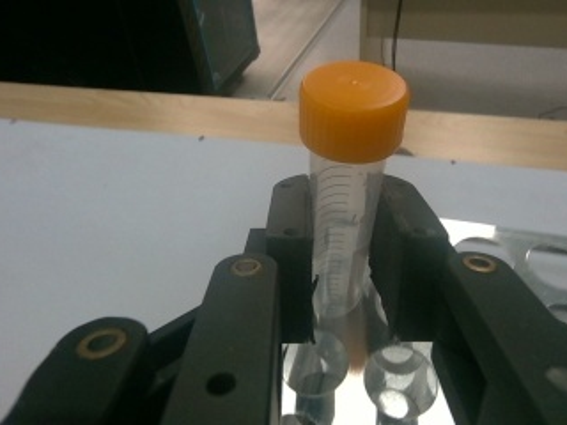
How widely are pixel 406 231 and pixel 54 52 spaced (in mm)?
1461

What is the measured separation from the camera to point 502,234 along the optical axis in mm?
218

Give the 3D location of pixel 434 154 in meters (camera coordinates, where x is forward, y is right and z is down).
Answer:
(0.308, 0.125, -0.047)

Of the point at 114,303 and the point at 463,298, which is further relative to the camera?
the point at 114,303

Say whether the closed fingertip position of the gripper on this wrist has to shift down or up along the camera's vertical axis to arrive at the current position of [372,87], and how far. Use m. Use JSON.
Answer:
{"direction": "up", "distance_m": 0.028}

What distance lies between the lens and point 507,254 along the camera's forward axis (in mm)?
208

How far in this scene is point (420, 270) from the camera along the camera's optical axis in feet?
0.242

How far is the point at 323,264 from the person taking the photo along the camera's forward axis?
0.086 meters

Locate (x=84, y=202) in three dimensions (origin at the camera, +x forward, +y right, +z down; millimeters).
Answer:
(286, -142, -7)

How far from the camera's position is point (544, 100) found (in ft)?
5.029

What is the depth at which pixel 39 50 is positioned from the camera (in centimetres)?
121.9

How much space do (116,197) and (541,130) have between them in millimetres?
351

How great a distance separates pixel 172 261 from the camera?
236mm

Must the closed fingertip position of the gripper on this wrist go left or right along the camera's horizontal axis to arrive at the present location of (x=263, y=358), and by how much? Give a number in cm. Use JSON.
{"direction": "left", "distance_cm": 2.0}

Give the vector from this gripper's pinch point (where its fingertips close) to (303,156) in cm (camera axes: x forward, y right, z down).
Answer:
(18.3, -0.2, -4.9)

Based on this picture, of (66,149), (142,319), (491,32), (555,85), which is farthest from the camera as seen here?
(555,85)

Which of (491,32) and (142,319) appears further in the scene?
(491,32)

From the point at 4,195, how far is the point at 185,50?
120.6 centimetres

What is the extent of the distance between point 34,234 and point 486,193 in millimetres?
300

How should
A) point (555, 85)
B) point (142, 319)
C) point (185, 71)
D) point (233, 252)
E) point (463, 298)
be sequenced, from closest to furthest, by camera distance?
point (463, 298)
point (142, 319)
point (233, 252)
point (185, 71)
point (555, 85)

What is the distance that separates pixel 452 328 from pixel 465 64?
2.105m

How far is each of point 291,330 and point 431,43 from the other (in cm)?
232.7

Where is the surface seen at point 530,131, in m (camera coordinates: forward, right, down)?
(0.316, 0.214, -0.070)

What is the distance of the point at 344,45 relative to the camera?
2.148 meters

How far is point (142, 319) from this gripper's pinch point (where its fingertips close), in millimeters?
143

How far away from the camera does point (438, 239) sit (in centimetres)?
7.2

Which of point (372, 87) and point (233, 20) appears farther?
point (233, 20)
